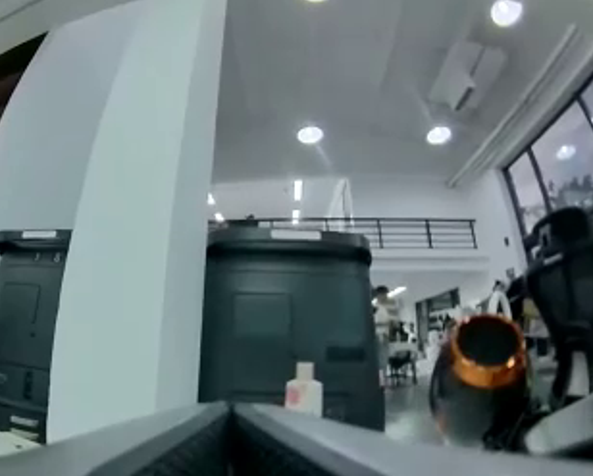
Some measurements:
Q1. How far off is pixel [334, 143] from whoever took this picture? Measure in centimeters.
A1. Its depth is about 627.6 centimeters.

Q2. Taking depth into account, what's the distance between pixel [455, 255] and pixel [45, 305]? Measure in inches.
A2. My estimate is 288.6 inches.

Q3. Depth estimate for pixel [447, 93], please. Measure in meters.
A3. The camera is 4.976 meters from pixel [447, 93].

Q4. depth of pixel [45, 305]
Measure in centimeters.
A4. That's 64.0 centimeters.

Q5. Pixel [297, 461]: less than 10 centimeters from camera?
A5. yes

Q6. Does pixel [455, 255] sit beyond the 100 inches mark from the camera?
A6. yes

